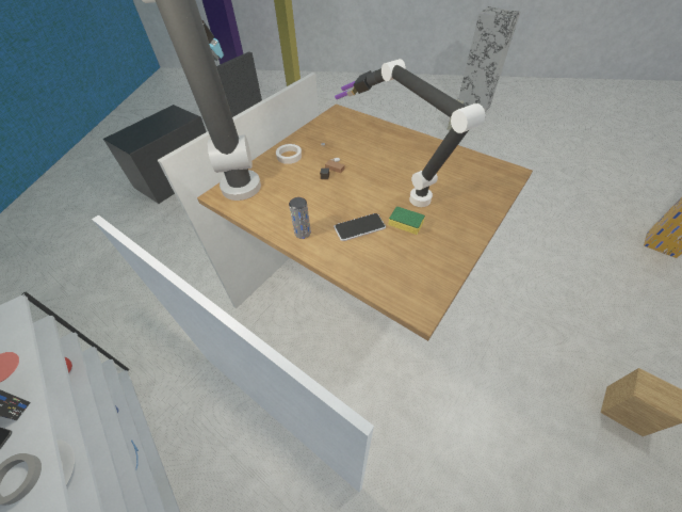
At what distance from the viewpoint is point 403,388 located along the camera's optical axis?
163.4 centimetres

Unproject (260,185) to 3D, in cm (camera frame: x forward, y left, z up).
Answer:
(124.0, 29.4, 25.9)

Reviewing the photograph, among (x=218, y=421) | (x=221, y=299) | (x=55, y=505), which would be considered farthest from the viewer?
(x=221, y=299)

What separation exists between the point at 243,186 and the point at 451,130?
2.316ft

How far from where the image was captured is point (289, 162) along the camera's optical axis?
1.329m

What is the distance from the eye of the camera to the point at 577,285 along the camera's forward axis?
6.499 ft

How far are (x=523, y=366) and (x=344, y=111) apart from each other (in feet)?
4.968

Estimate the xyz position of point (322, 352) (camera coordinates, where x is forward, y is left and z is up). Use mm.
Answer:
(1761, 97, -500)

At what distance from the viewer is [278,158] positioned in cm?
133.2

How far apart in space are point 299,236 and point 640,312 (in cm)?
197.7

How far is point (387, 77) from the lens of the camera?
44.69 inches

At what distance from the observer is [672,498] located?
4.388 feet

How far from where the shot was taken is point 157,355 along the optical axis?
1775mm

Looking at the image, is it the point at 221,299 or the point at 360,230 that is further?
the point at 221,299

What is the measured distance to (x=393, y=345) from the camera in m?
1.777

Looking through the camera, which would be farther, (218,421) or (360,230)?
(218,421)

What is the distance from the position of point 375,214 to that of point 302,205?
27.0 centimetres

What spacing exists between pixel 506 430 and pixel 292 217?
4.416 ft

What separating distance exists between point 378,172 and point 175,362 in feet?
4.587

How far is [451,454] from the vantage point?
4.766ft

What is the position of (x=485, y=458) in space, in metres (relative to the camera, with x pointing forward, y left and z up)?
(1.442, -0.613, -0.858)

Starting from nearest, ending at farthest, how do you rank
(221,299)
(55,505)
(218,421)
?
(55,505) → (218,421) → (221,299)

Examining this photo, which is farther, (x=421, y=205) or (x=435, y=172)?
(x=421, y=205)
